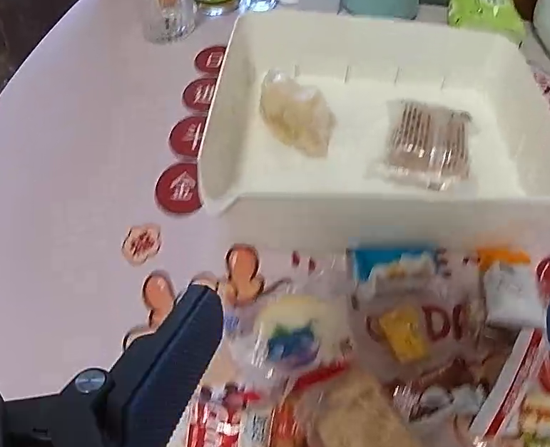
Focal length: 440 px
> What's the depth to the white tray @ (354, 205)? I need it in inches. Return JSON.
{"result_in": 12.0}
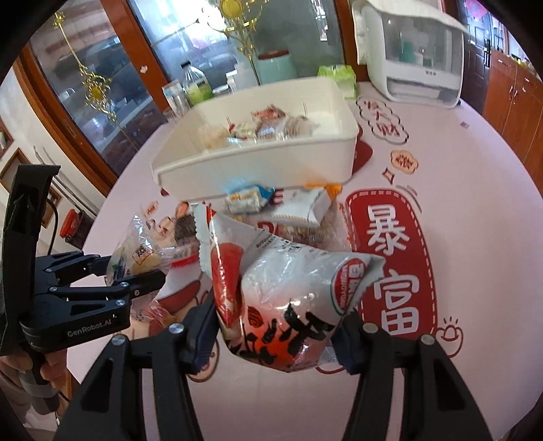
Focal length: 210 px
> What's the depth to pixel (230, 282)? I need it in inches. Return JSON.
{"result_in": 3.2}
